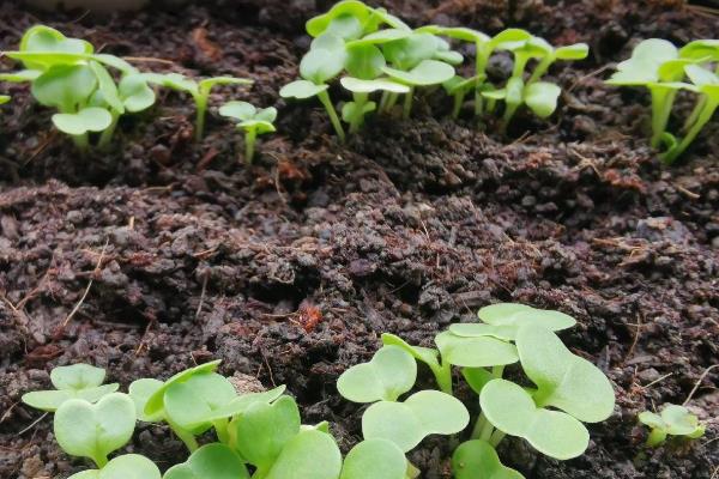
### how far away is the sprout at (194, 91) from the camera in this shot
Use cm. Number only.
30.5

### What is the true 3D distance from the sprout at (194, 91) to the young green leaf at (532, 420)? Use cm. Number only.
13.7

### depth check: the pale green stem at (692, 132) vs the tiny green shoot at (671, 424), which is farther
pale green stem

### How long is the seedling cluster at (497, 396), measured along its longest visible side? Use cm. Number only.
5.1

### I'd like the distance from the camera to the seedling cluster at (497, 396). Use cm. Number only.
21.7

